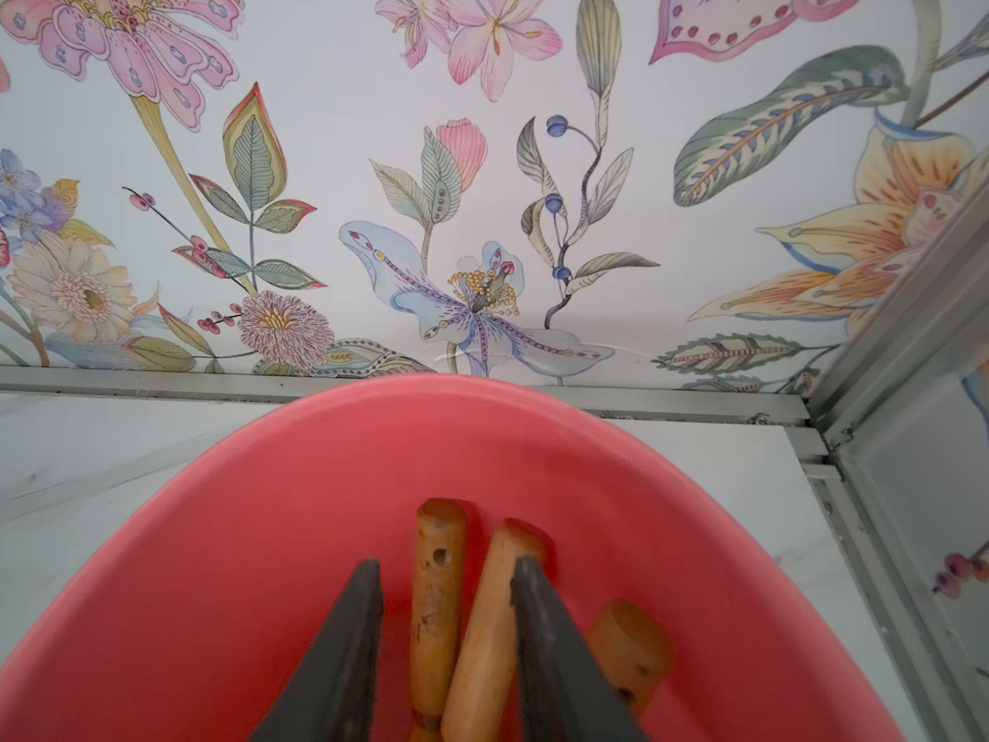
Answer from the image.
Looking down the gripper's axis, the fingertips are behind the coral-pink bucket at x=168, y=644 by 19 mm.
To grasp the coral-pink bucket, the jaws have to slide left.
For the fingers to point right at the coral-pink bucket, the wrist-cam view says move down.
